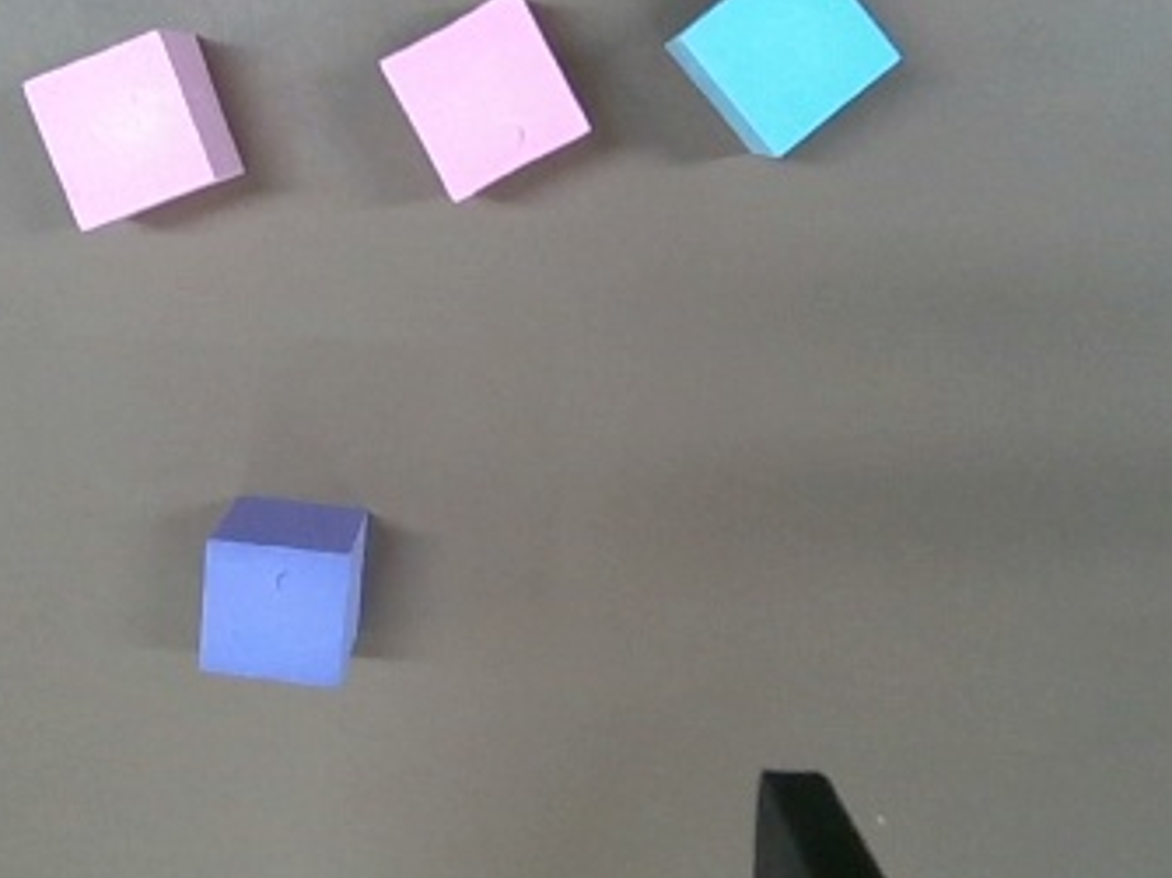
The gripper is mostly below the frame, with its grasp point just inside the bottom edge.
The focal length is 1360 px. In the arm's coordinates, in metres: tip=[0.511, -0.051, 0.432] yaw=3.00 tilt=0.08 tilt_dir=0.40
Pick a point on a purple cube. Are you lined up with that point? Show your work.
Purple cube: pixel (281, 592)
Going straight down, the gripper lands at: (490, 346)
Offset right in the picture ≈ -0.086 m
Offset up in the picture ≈ -0.094 m
Picture right, in the arm's axes = (cos(yaw), sin(yaw)) = (cos(3.00), sin(3.00)) = (-0.990, 0.141)
Picture up, in the arm's axes = (-sin(yaw), cos(yaw)) = (-0.141, -0.990)
Move = offset right × picture right + offset up × picture up = -0.086 × (-0.990, 0.141) + (-0.094) × (-0.141, -0.990) = (0.098, 0.081) m
New position = tip + move = (0.511, -0.051) + (0.098, 0.081) = (0.609, 0.030) m
Length of the move = √(0.098² + 0.081²) = 0.127 m
Lined up (within 0.02 m)? 0.127 ≥ 0.02, so no
